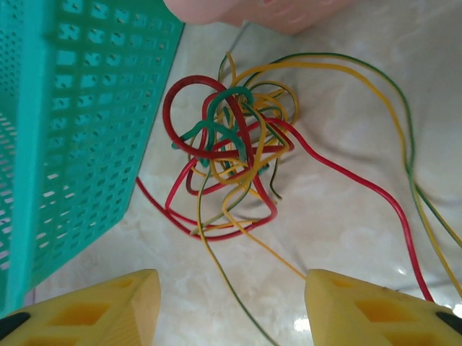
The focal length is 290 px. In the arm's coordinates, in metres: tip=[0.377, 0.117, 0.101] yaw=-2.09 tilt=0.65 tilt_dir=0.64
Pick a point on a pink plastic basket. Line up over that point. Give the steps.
Pink plastic basket: at (284, 16)
Where the gripper would land: (317, 212)
Gap right in the picture ~ -0.008 m
Gap up in the picture ~ 0.096 m
Picture right, in the arm's axes = (cos(yaw), sin(yaw)) = (cos(-2.09), sin(-2.09)) = (-0.496, -0.868)
Picture up, in the arm's axes = (-sin(yaw), cos(yaw)) = (0.868, -0.496)
Move = gap right * picture right + gap up * picture up = -0.008 * (-0.496, -0.868) + 0.096 * (0.868, -0.496) = (0.087, -0.041) m
Target = tip + move = (0.377, 0.117) + (0.087, -0.041) = (0.464, 0.076) m
Length of the move = sqrt(0.087**2 + (-0.041)**2) = 0.096 m
Lined up before moving (within 0.02 m)? 0.096 >= 0.02, so no
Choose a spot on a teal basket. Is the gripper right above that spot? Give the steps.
Teal basket: at (85, 64)
Where the gripper would land: (317, 212)
Gap right in the picture ~ -0.082 m
Gap up in the picture ~ 0.077 m
Picture right, in the arm's axes = (cos(yaw), sin(yaw)) = (cos(-2.09), sin(-2.09)) = (-0.496, -0.868)
Picture up, in the arm's axes = (-sin(yaw), cos(yaw)) = (0.868, -0.496)
Move = gap right * picture right + gap up * picture up = -0.082 * (-0.496, -0.868) + 0.077 * (0.868, -0.496) = (0.108, 0.033) m
Target = tip + move = (0.377, 0.117) + (0.108, 0.033) = (0.485, 0.150) m
Length of the move = sqrt(0.108**2 + 0.033**2) = 0.113 m
Lined up (within 0.02 m)? 0.113 >= 0.02, so no
